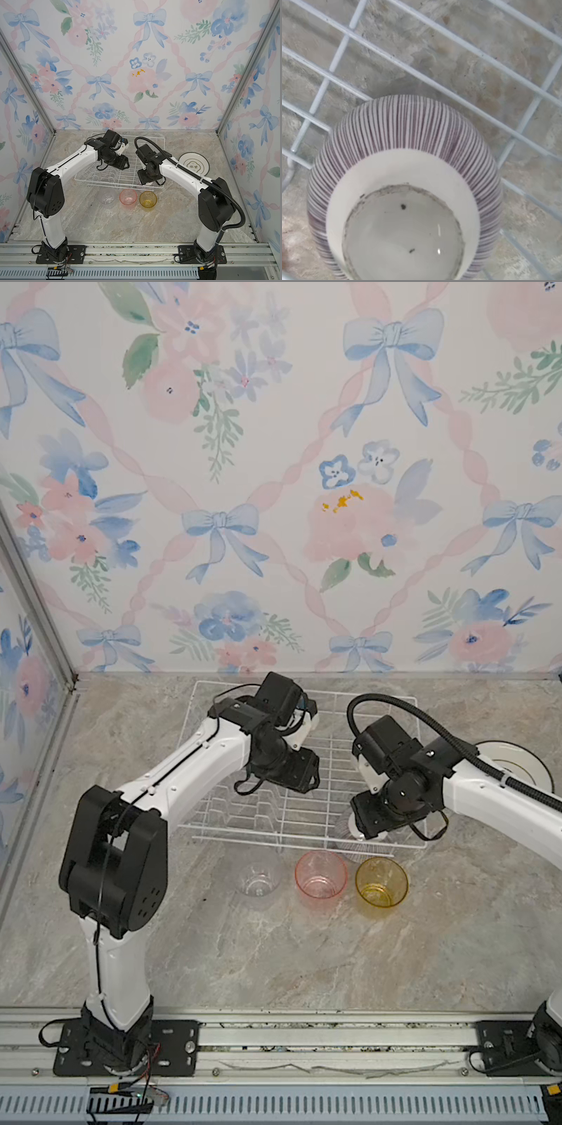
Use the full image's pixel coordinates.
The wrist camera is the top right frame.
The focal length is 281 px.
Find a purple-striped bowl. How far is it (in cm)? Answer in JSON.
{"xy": [402, 194], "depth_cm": 10.8}
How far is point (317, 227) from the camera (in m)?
0.135
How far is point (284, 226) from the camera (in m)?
0.205
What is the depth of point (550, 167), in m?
0.187
